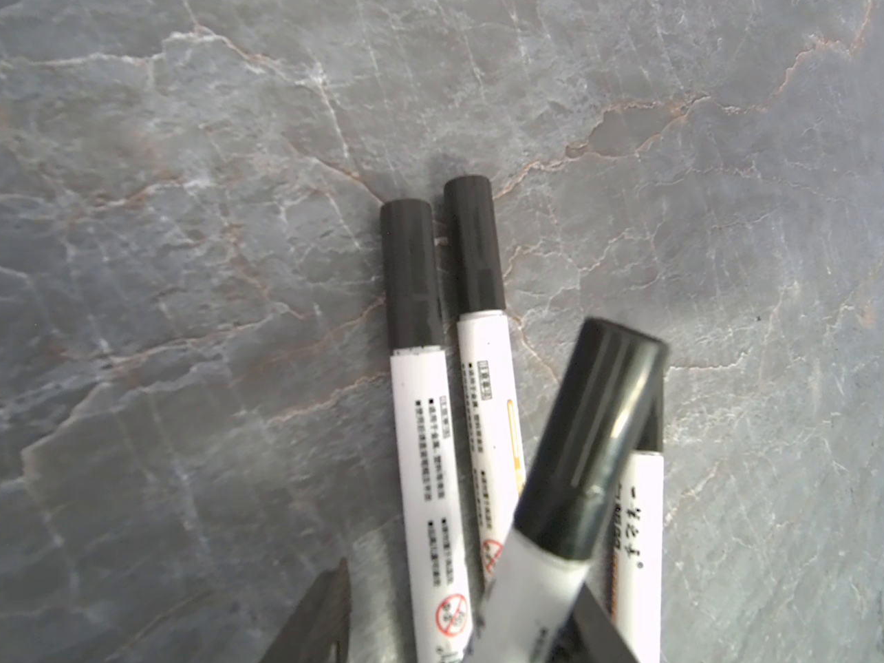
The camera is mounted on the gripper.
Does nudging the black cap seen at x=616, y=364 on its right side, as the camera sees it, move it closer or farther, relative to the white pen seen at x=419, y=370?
closer
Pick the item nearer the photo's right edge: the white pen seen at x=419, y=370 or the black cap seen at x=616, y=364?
the black cap
